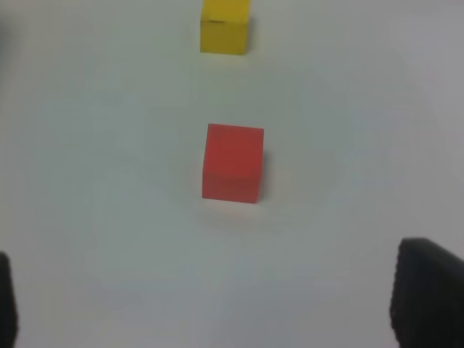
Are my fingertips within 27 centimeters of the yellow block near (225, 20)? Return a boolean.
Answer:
False
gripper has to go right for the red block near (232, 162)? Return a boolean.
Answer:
True
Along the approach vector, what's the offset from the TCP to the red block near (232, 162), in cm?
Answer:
About 23.4 centimeters
